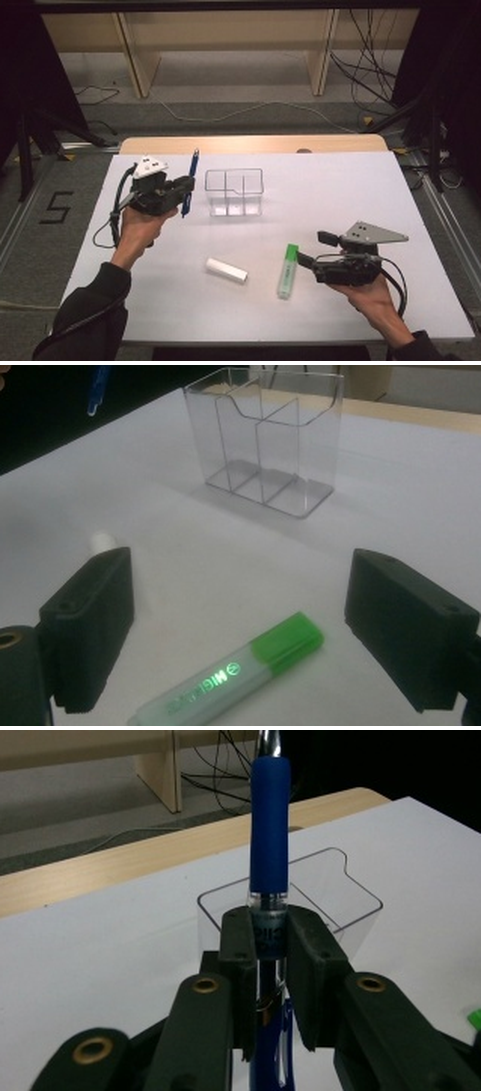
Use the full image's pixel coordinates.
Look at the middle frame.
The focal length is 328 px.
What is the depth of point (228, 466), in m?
0.314
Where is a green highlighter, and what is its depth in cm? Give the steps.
Position in the image: (230, 677)
Edges: (215, 663), (238, 702)
Size in pixels = sqrt((238 - 215)**2 + (702 - 663)**2) = 45 px
True size ~ 2.4 cm
Distance from the camera = focal length * true size / size in pixels = 328 * 2.4 / 45 = 17.5 cm
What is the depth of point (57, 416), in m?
0.658
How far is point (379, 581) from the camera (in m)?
0.084
